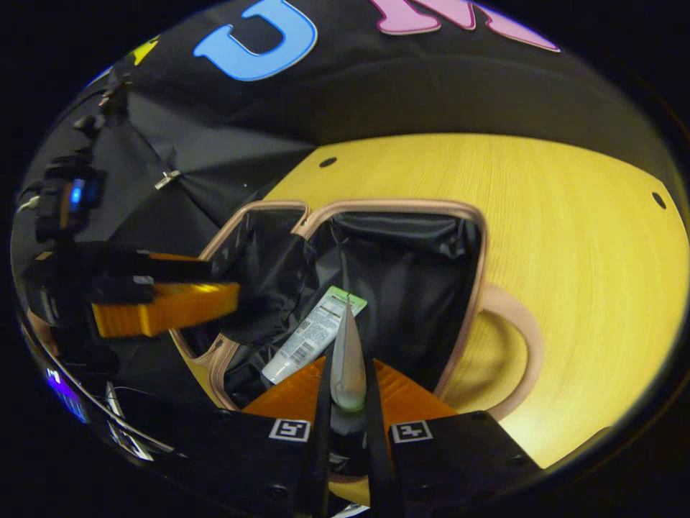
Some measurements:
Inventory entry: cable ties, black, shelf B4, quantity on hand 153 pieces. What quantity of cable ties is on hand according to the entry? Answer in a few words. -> 153 pieces
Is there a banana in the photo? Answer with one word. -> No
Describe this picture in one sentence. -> A gripper with orange fingers holds a slim pointed item over an open, black-lined case on a light wooden table, with another robot arm at the left.
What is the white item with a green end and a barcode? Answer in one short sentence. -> It is a squeeze tube.
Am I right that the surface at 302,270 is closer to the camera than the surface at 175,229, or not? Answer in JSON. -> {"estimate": true}
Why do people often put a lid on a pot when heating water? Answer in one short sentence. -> A lid traps heat so the water boils faster.
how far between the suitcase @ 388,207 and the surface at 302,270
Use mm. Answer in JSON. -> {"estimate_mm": 139}
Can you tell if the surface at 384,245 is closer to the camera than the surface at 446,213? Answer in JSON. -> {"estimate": false}
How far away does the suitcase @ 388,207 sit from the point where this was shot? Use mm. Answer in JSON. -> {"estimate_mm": 258}
